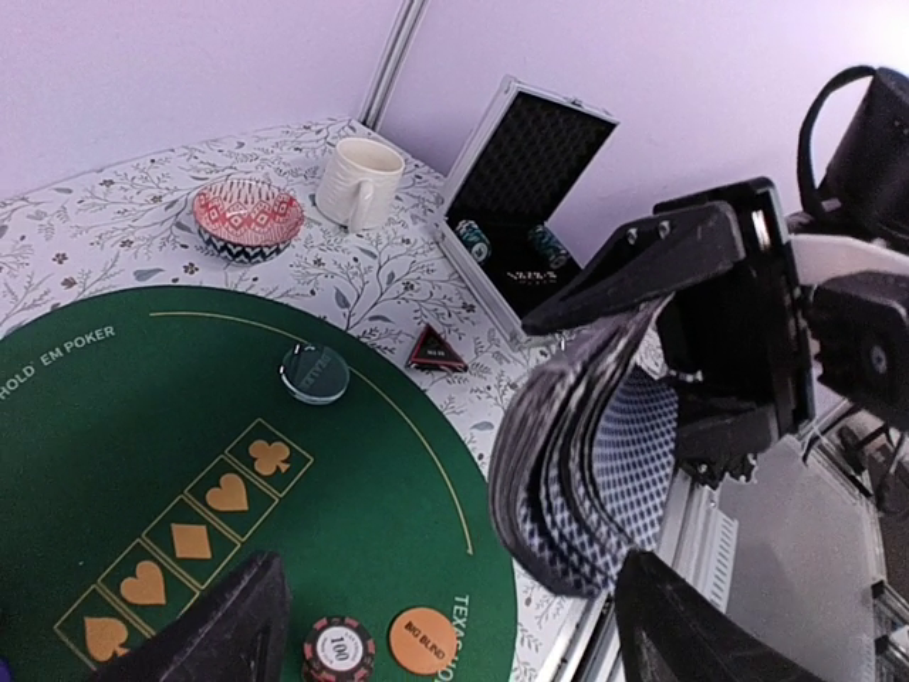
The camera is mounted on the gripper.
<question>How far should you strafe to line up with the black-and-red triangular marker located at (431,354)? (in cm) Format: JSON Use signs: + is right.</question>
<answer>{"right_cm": -2.1}</answer>
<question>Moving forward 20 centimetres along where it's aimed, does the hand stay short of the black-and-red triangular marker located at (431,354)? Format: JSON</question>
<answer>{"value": true}</answer>
